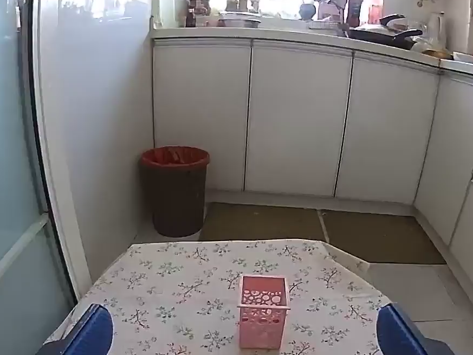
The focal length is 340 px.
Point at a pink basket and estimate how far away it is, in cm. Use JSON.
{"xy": [263, 308], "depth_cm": 46.7}
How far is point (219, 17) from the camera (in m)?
1.486
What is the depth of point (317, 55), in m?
1.184
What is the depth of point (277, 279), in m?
0.530
